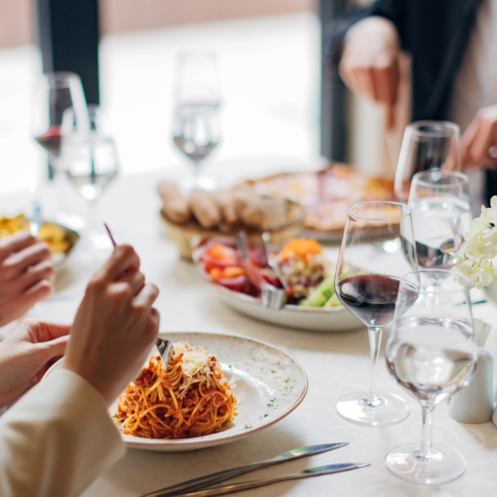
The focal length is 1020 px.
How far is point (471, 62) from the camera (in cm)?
204.7
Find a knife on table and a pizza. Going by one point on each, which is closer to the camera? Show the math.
Knife on table: at (274, 479), depth ≈ 92.7 cm
Pizza: at (325, 194), depth ≈ 173.0 cm
Comparison: 92.7 < 173.0
Answer: knife on table
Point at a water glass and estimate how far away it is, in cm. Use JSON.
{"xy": [430, 364], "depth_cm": 87.0}
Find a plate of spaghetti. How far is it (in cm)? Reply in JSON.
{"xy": [208, 393], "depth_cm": 97.0}
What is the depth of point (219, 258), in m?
1.346
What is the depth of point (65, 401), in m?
0.857
